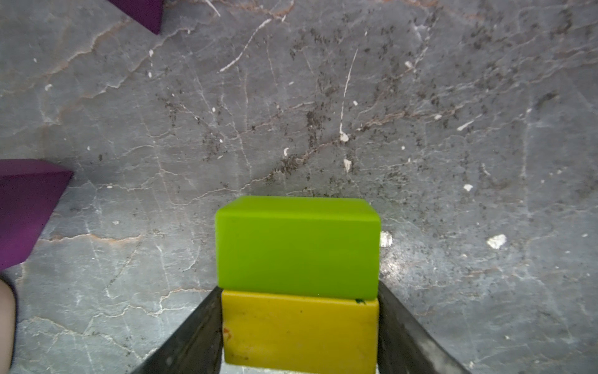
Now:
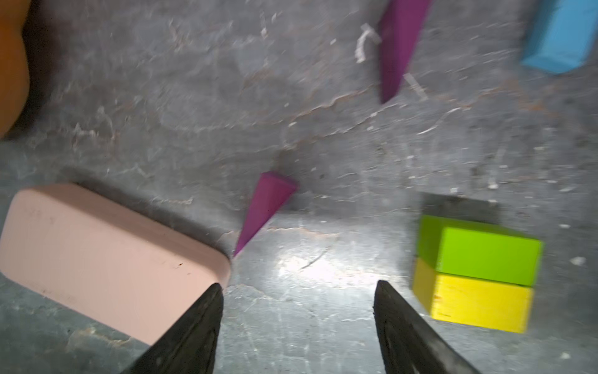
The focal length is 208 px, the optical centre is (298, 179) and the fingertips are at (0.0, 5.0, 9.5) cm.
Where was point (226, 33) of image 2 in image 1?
out of view
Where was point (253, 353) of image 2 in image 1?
out of view
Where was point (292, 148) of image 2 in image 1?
[55, 122]
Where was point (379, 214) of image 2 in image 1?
[186, 203]
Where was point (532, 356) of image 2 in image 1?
out of view
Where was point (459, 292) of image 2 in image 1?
[258, 319]
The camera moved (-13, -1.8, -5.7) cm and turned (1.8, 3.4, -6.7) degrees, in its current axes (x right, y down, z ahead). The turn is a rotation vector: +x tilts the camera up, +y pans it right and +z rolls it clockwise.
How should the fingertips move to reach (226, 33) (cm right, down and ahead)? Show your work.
Same point in image 1: out of view, so can't triangulate
Estimated depth ≈ 16.0 cm
Right of the camera ≈ -5.5 cm
Down from the camera ≈ -10.5 cm
From the fingertips = (right, down, depth) - fingertips = (-5.5, -10.5, 16.0) - (0.0, 5.0, 9.5) = (-5.5, -15.5, 6.5) cm
If I closed now, would that point be between the fingertips? no
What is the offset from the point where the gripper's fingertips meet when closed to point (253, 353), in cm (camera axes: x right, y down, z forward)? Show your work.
Same point in image 1: out of view, so can't triangulate
Estimated depth ≈ 17.6 cm
Right of the camera ≈ -3.8 cm
Down from the camera ≈ 13.8 cm
From the fingertips = (right, down, depth) - fingertips = (-3.8, 13.8, 17.6) - (0.0, 5.0, 9.5) = (-3.8, 8.8, 8.1) cm
If I closed now, would that point be between the fingertips? no
